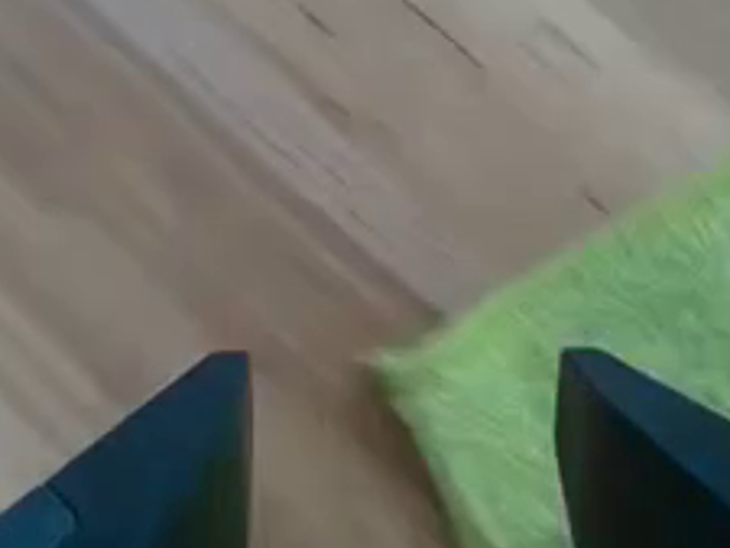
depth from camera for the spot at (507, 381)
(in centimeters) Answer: 17.8 cm
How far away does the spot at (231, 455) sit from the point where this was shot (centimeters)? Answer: 8.7 cm
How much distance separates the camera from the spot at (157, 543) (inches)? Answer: 2.6 in
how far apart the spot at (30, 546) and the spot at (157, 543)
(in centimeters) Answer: 0.8 cm
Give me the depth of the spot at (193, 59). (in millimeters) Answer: 183 mm
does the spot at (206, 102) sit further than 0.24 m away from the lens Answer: no
